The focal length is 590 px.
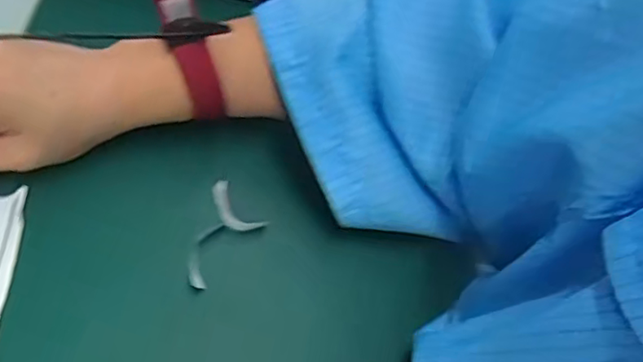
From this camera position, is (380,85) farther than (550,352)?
Yes

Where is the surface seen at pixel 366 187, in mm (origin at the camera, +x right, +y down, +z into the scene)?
(22, 4, 324)

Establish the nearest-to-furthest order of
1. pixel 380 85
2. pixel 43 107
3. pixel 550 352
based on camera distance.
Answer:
pixel 550 352, pixel 43 107, pixel 380 85

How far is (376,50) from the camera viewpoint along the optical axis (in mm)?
326

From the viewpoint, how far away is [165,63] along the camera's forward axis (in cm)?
31.7

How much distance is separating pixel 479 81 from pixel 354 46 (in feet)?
0.212

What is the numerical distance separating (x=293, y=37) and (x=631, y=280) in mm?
203

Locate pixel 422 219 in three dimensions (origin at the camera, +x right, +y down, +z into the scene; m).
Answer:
(0.051, 0.021, 0.328)

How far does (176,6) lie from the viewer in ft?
1.071

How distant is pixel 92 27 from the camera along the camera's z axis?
1.444 ft

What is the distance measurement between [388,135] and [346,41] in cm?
5.4

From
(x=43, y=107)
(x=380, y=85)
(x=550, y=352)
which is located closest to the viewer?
(x=550, y=352)

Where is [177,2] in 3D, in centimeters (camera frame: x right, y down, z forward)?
(-8.0, -9.8, 32.6)

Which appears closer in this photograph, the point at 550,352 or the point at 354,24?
the point at 550,352

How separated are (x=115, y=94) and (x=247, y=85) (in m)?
0.074

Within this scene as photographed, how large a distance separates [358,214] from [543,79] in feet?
0.356

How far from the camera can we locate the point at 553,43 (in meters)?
0.274

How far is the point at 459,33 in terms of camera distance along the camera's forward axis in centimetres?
31.8

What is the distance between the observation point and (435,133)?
1.052 ft

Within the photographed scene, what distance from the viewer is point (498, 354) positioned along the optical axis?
0.228m

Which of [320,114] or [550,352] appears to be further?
[320,114]

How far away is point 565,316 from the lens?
216mm
